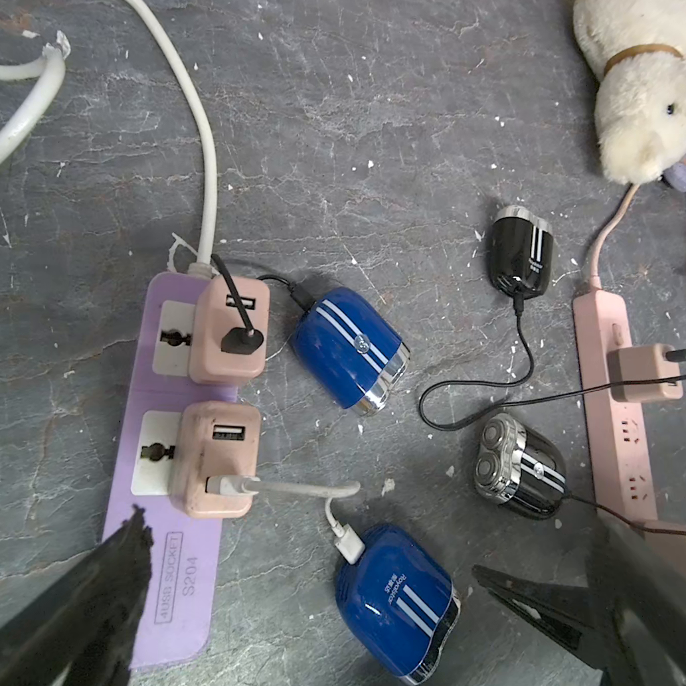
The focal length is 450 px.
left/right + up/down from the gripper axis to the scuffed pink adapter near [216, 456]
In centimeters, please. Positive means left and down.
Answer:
[5.8, 4.0]
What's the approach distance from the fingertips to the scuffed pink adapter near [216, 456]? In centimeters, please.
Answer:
6.5
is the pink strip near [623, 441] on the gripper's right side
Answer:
Yes.
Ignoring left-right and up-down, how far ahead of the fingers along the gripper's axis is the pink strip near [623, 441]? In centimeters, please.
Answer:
21.9
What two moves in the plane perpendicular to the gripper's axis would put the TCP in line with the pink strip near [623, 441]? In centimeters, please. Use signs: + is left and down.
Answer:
[-21.4, 17.9]
